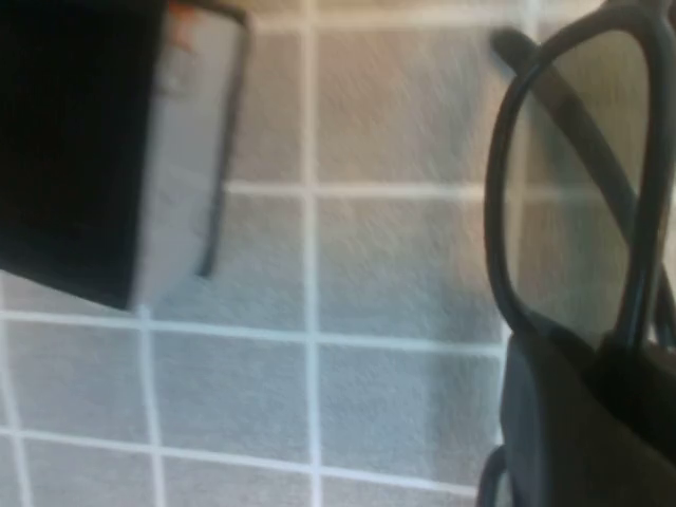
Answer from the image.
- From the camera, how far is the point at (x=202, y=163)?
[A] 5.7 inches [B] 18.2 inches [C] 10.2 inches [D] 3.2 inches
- [A] 5.7 inches
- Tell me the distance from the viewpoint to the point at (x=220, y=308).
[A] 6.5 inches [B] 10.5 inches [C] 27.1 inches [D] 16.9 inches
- [A] 6.5 inches
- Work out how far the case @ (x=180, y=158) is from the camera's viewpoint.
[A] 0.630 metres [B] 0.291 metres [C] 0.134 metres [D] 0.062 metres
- [C] 0.134 metres
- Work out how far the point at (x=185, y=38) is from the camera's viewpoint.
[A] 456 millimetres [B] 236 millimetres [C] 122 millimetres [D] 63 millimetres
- [C] 122 millimetres
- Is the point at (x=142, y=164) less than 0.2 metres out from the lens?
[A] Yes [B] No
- [A] Yes
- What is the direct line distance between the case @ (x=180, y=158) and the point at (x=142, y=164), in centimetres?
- 1.3 centimetres
